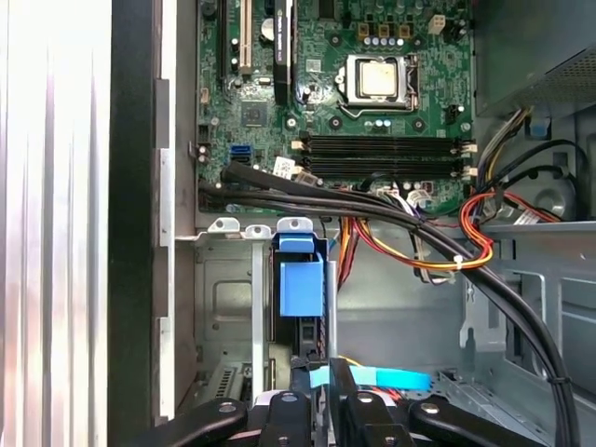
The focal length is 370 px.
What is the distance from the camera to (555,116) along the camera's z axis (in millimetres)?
343

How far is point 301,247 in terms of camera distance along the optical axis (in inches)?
6.87

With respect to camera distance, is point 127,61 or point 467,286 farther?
point 467,286

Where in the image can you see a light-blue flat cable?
(391,378)

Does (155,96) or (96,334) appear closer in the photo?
(155,96)

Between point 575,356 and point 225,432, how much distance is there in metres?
0.291

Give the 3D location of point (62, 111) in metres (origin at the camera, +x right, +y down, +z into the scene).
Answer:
(-0.211, -0.105, 0.327)

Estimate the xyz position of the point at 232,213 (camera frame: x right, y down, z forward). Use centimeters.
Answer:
(-5.7, -1.2, 32.1)

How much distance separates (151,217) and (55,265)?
8.89 inches

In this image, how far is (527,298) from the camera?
32.3 cm

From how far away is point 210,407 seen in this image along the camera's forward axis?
0.338 feet

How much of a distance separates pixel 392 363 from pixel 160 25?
315 mm

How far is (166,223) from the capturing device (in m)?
0.165

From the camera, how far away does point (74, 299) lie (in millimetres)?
323

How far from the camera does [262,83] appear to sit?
319 millimetres

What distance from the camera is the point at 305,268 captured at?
0.179 meters

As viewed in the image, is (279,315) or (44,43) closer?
(279,315)

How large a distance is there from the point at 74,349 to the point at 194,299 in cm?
11.5

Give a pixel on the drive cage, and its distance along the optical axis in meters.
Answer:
(234, 280), 0.328 meters
